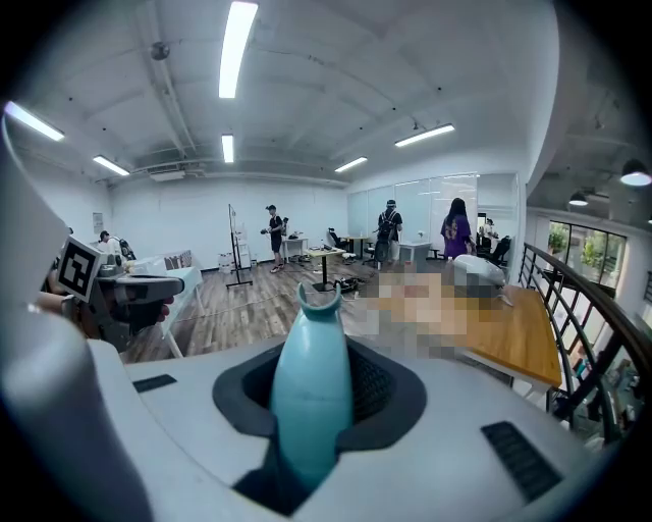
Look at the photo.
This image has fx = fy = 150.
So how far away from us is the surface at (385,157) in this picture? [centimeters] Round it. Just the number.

409

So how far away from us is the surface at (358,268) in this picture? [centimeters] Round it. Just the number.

415

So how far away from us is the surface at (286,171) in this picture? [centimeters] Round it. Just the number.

446

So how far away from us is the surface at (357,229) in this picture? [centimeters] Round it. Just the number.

571

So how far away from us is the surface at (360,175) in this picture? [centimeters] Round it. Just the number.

517

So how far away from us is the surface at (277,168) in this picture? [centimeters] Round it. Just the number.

431

